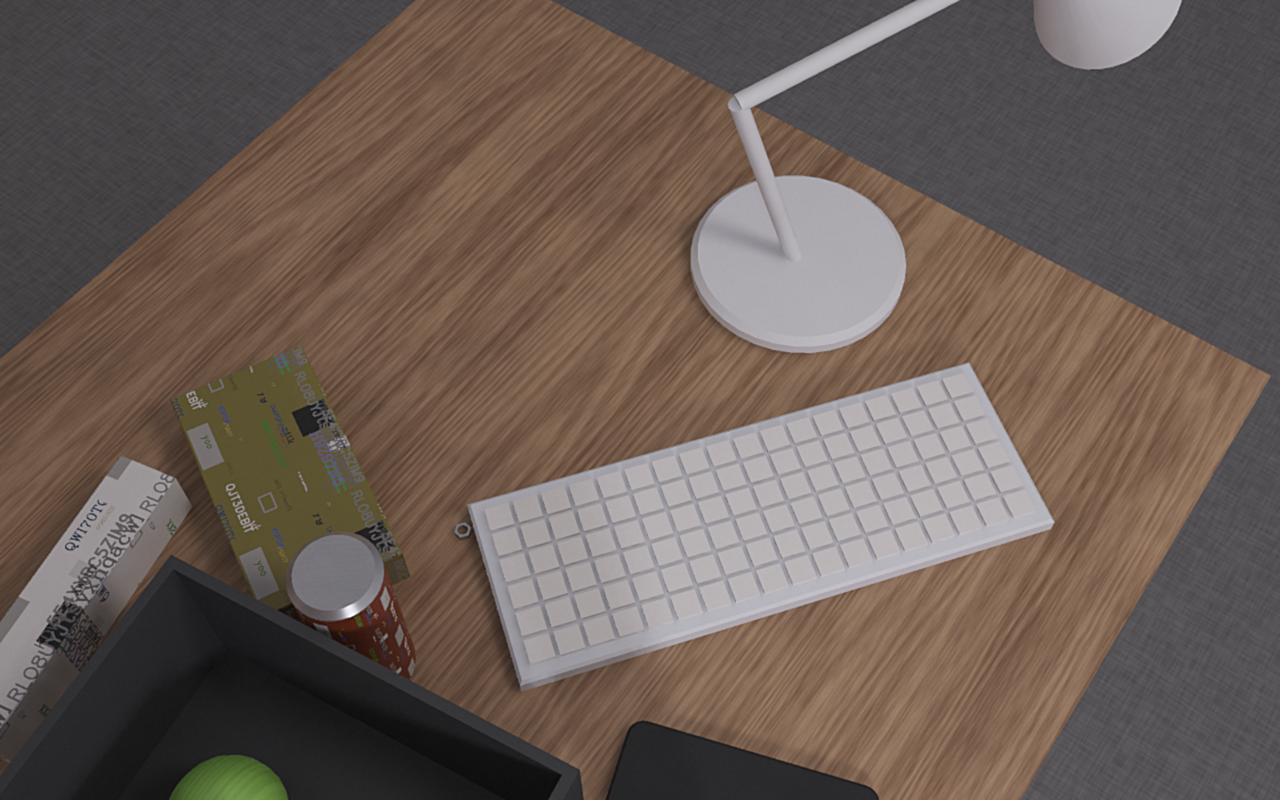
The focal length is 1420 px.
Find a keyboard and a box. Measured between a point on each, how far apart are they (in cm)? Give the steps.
Keyboard: pixel (751, 523), depth ≈ 91.1 cm
Box: pixel (280, 471), depth ≈ 91.1 cm
Gap across the image ≈ 30.5 cm
Depth gap = 91.1 - 91.1 = 0.0 cm
Straight-line distance = √(gap across the image² + depth gap²) = √(30.5² + 0.0²) = 30.5 cm
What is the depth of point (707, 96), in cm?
113.1
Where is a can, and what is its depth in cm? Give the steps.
Position in the image: (351, 599)
Edges: (310, 627), (395, 596)
Span in the image = √((395 - 310)² + (627 - 596)²) = 90 px
True span ≈ 4.9 cm
Distance = focal length · true span / span in the image = 1420 · 4.9 / 90 = 77.3 cm
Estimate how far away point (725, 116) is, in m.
1.119
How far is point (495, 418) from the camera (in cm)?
97.3
